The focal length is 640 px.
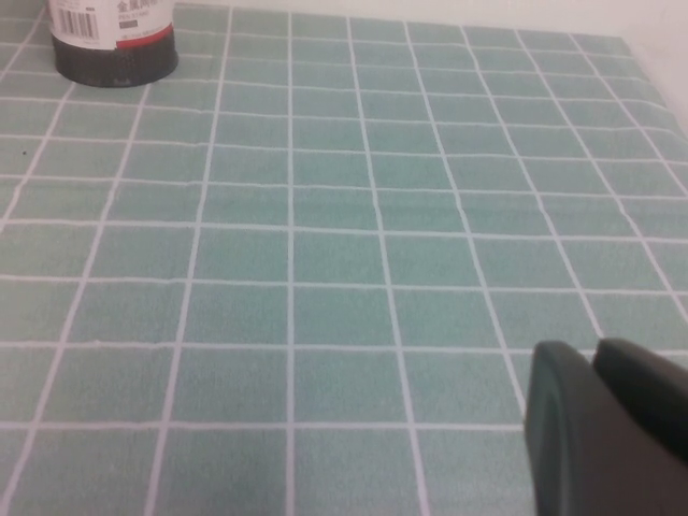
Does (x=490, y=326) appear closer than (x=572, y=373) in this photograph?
No

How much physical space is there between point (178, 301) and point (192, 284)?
1.1 centimetres

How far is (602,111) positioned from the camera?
425mm

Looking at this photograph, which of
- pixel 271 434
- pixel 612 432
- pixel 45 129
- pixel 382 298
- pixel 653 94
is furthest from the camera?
pixel 653 94

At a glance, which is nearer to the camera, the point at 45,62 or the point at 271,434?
the point at 271,434

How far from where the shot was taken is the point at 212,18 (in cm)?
47.6

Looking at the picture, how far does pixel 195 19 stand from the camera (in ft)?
1.550

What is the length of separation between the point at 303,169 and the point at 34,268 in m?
0.141

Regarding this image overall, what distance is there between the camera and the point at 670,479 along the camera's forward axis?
0.071 meters

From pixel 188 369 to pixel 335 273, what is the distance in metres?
0.079

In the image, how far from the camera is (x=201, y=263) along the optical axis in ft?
0.932

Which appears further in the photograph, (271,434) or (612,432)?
(271,434)

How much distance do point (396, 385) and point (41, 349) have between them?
13.3cm

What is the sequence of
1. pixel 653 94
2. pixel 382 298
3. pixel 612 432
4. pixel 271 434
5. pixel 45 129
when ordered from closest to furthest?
pixel 612 432 < pixel 271 434 < pixel 382 298 < pixel 45 129 < pixel 653 94

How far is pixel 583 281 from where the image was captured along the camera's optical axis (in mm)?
298

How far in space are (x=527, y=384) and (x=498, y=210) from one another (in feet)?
0.368

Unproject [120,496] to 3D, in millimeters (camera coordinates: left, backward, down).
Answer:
(66, -202, 72)

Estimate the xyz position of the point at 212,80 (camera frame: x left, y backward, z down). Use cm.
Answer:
(7.7, -41.1, -11.7)

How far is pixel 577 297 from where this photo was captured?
28.9 cm

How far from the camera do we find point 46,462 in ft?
0.684

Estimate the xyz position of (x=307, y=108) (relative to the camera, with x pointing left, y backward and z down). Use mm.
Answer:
(16, -394, -96)

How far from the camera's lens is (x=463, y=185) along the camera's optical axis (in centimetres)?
34.6

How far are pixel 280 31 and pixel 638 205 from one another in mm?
272
